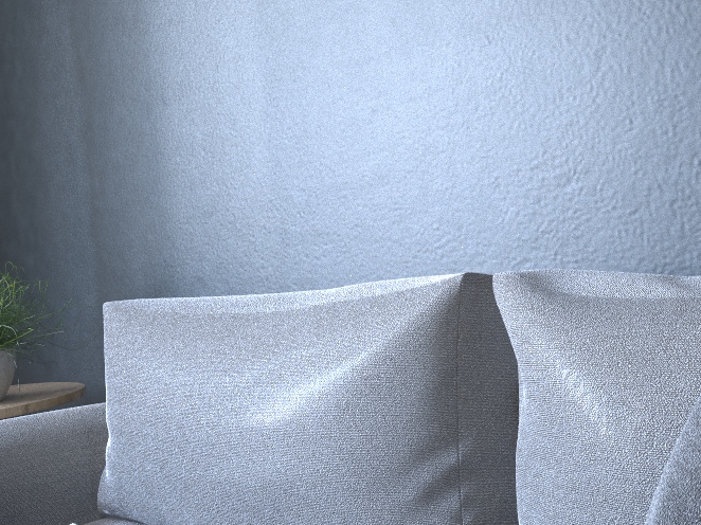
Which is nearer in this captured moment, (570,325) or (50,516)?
(570,325)

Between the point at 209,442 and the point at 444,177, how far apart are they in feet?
1.84

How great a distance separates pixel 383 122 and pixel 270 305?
1.30 feet

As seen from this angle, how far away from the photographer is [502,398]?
3.81 ft

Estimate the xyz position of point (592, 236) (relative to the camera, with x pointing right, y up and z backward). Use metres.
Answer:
(0.35, 0.04, -1.35)

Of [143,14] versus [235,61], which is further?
[143,14]

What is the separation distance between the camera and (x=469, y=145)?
1494 millimetres

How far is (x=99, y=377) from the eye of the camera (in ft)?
7.77

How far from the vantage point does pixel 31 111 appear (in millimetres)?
2528

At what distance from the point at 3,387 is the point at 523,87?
4.18 feet

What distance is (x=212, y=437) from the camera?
4.45ft

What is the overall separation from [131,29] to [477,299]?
134cm

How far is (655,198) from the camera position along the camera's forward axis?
1.27 meters

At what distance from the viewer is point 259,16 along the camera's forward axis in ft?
6.03

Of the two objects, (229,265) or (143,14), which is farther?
(143,14)

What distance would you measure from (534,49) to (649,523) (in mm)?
840

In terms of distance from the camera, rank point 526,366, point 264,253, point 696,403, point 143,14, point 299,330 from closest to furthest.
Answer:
point 696,403 → point 526,366 → point 299,330 → point 264,253 → point 143,14

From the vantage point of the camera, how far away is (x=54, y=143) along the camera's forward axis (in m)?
2.45

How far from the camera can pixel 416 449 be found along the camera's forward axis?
1.16m

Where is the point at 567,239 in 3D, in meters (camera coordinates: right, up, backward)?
(0.32, 0.03, -1.38)

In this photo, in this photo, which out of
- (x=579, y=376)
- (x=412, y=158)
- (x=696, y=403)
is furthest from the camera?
(x=412, y=158)

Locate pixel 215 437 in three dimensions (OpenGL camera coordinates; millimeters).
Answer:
(-191, -248, -1351)

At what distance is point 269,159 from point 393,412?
0.81 metres
